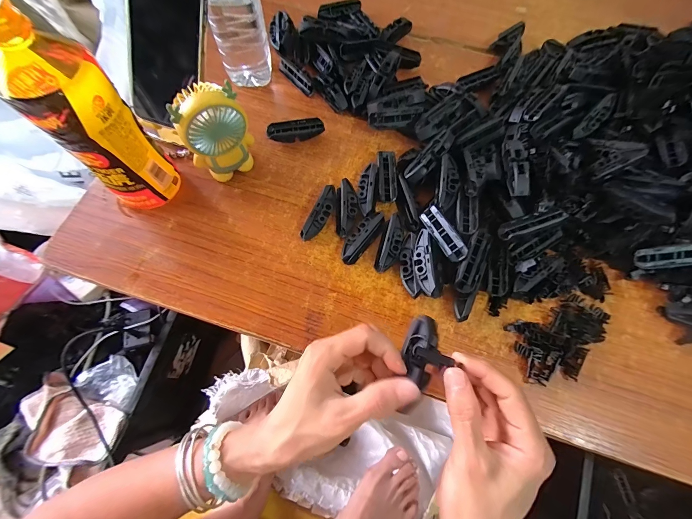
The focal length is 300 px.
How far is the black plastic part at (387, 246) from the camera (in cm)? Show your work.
Edges: (398, 214), (378, 272)
True size ~ 6.8 cm
Apparent size = sqrt((398 - 378)**2 + (272 - 214)**2) = 61 px
Depth = focal length * true size / apparent size = 300 * 6.8 / 61 = 33.4 cm
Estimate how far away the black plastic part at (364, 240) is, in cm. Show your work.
Edges: (382, 212), (342, 262)
True size ~ 7.1 cm
Apparent size = sqrt((382 - 342)**2 + (262 - 212)**2) = 64 px
Depth = focal length * true size / apparent size = 300 * 7.1 / 64 = 33.3 cm
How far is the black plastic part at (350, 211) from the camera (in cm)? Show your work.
Edges: (347, 178), (344, 238)
True size ~ 6.9 cm
Apparent size = sqrt((347 - 344)**2 + (238 - 178)**2) = 60 px
Depth = focal length * true size / apparent size = 300 * 6.9 / 60 = 34.5 cm
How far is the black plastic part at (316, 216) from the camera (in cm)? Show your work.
Edges: (334, 186), (304, 241)
True size ~ 7.2 cm
Apparent size = sqrt((334 - 304)**2 + (241 - 186)**2) = 63 px
Depth = focal length * true size / apparent size = 300 * 7.2 / 63 = 34.3 cm
